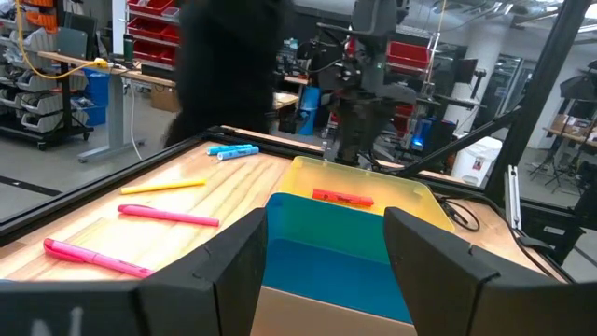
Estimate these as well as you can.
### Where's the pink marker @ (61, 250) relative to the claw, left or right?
left

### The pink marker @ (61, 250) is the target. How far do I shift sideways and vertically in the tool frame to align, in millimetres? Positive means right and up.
-267, -134

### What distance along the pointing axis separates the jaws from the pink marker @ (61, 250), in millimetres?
173

